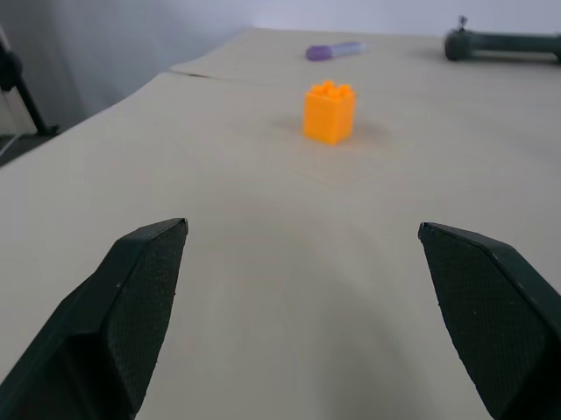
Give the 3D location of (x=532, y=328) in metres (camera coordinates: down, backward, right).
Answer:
(0.021, -0.060, 0.044)

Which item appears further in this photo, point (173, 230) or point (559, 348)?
point (173, 230)

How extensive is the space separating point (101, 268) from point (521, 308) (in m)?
0.08

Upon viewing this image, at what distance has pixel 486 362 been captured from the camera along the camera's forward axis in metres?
0.07

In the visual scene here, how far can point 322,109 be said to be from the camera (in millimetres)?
282

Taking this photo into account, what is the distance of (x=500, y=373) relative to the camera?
66mm

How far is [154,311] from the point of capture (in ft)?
0.25

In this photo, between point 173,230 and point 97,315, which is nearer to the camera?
point 97,315

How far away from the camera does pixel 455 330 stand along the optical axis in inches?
3.20

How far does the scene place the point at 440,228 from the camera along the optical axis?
9.3 centimetres

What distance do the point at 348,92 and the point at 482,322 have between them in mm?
241

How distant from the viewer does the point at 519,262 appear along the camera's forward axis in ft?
0.23

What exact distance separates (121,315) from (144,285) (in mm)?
10

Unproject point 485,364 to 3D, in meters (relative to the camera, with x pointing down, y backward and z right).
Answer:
(0.032, -0.070, 0.042)

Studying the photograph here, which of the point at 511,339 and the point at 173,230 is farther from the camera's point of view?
the point at 173,230

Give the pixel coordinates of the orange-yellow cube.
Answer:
(329, 113)

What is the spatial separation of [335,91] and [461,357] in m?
0.24

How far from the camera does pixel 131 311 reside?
0.07 metres
